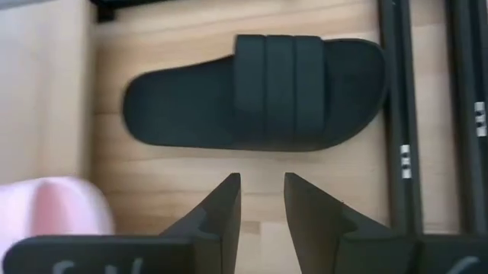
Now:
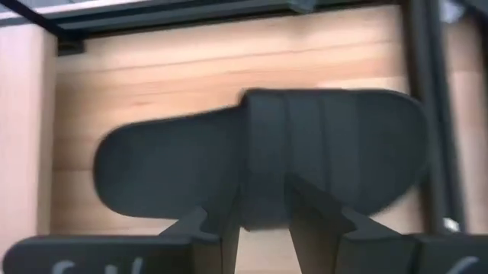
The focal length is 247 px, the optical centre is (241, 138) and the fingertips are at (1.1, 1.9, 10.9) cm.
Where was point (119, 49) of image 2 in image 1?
[142, 16]
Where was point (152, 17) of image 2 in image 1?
out of view
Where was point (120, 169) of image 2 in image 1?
[142, 108]
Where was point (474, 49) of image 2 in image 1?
[438, 4]
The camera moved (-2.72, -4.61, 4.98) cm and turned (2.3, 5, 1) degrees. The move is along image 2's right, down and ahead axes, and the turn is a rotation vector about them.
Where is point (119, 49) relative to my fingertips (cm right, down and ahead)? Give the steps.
In image 1: (142, 16)
Lens distortion: small, but the shift is too small to rely on once the turn is undone
Depth ≈ 23.9 cm
Right of the camera = (x − centre x) × depth ÷ focal length = (119 − 241) × 23.9 ÷ 247 = -11.8 cm
Down from the camera = (y − centre y) × depth ÷ focal length = (49 − 138) × 23.9 ÷ 247 = -8.6 cm
Offset = (right, down, depth) − fingertips = (-11.8, -8.6, 23.9) − (1.1, 1.9, 10.9) = (-12.9, -10.5, 13.0) cm
Between the fingers? no
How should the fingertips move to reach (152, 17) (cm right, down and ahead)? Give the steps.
In image 1: out of view, so can't triangulate
Depth ≈ 22.2 cm
Right of the camera ≈ -8.1 cm
Down from the camera ≈ -11.0 cm
Offset = (right, down, depth) − fingertips = (-8.1, -11.0, 22.2) − (1.1, 1.9, 10.9) = (-9.2, -12.9, 11.3) cm
Between the fingers? no
